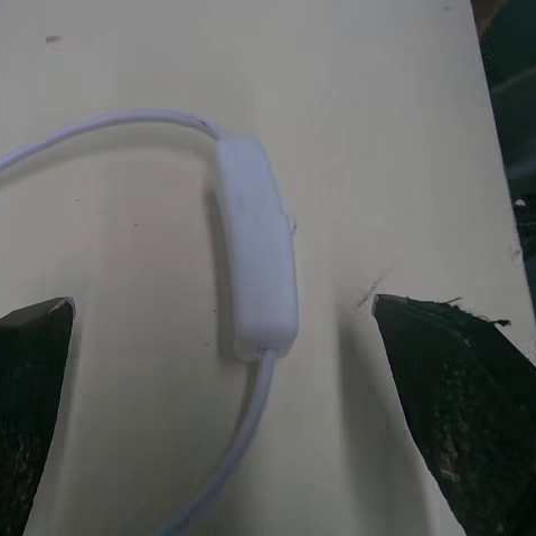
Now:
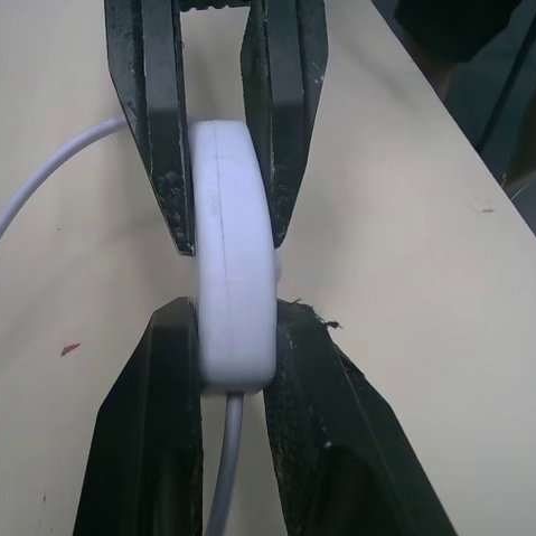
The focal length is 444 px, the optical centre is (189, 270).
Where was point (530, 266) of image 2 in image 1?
[459, 47]
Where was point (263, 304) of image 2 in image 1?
moved
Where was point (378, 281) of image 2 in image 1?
[321, 33]
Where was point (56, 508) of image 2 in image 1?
out of view
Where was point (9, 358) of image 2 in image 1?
out of view
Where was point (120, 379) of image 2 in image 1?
on the gripper
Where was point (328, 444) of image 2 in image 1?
on the gripper
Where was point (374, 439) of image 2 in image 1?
on the gripper
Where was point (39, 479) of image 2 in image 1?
out of view
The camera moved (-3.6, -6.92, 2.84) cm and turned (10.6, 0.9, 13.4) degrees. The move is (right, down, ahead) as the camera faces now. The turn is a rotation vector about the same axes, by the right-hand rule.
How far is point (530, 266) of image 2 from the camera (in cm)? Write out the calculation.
In image 1: (459, 47)
Lens distortion: too large to triangulate
Estimated depth ≈ 14.3 cm
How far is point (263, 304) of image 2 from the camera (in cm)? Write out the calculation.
In image 1: it moved, so can't triangulate
Estimated depth ≈ 7.4 cm
